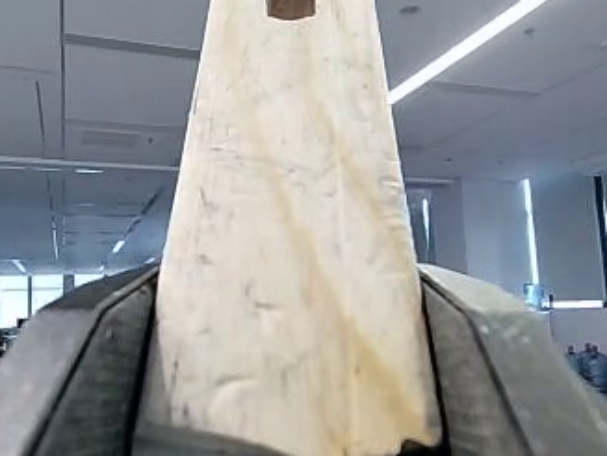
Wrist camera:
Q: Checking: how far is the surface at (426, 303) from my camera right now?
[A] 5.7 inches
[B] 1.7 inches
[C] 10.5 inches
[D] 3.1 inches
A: D
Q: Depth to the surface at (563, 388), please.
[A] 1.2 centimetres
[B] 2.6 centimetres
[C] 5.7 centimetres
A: C
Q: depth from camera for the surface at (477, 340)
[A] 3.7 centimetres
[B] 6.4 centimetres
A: B
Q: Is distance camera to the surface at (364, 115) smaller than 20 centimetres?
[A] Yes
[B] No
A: A
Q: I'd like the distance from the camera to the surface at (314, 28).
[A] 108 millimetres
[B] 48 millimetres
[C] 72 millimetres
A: A
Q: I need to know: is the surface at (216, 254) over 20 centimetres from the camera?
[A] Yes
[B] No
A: B
